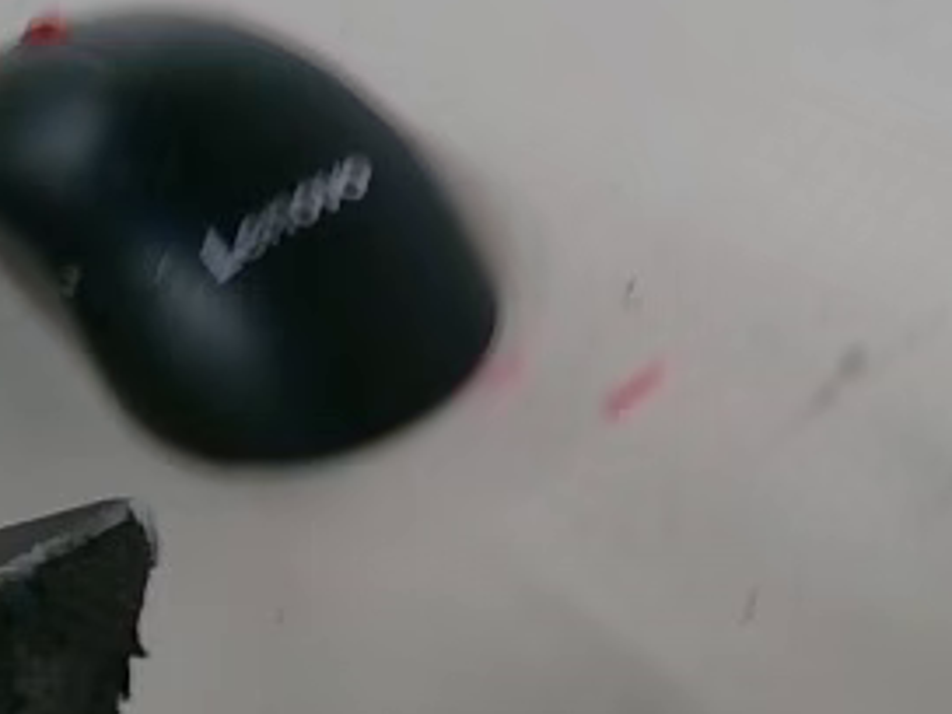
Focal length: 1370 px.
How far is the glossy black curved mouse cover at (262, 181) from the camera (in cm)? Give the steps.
Physical size ~ 5.5 cm
Endpoints: (86, 341), (359, 95)
Size in the image = sqrt((359 - 86)**2 + (341 - 95)**2) = 367 px
Distance = focal length * physical size / size in the image = 1370 * 5.5 / 367 = 20.5 cm
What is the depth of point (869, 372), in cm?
18.7
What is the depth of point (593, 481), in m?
0.181
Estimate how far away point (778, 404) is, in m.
0.185
